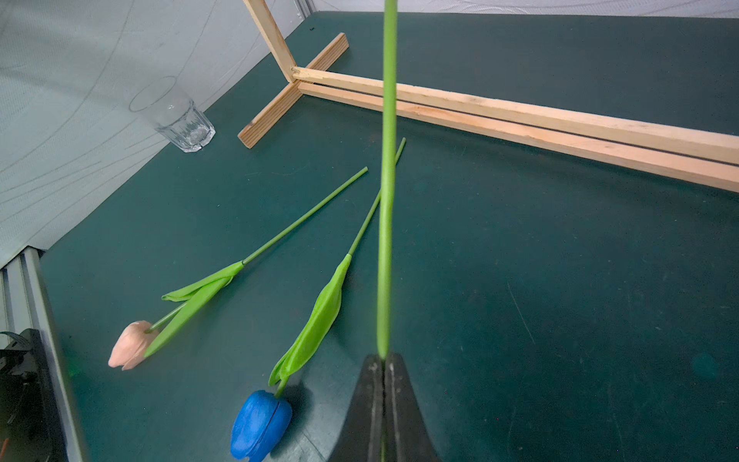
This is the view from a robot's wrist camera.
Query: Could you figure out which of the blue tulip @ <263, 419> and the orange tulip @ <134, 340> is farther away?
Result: the orange tulip
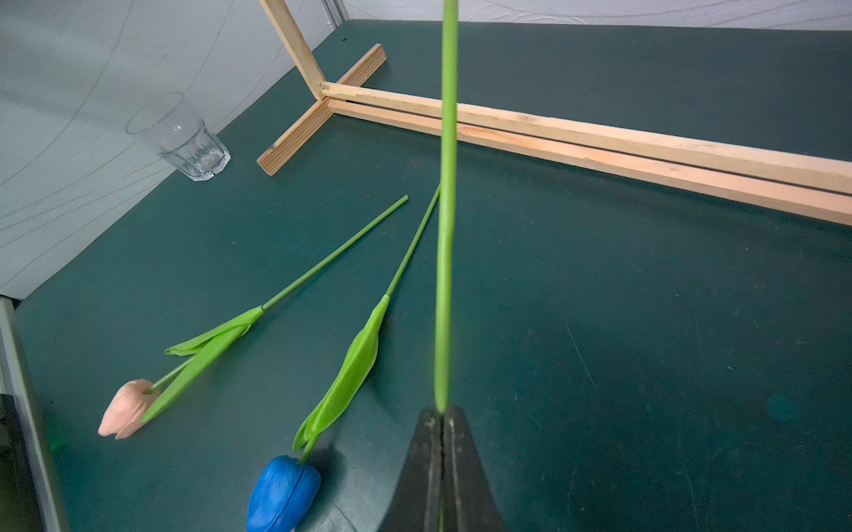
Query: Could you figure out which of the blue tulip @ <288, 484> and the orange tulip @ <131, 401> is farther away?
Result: the orange tulip
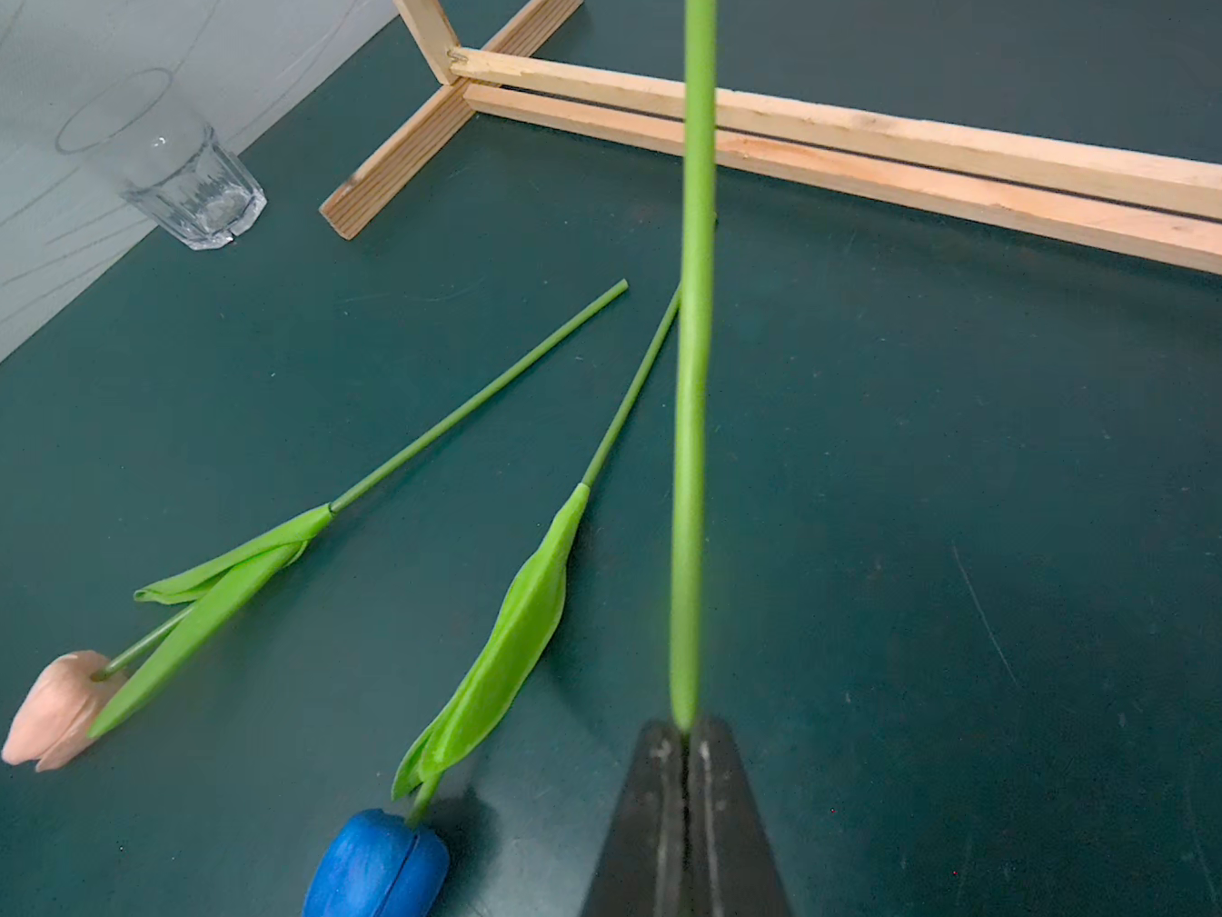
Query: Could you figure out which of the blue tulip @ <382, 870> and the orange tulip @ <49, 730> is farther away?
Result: the orange tulip
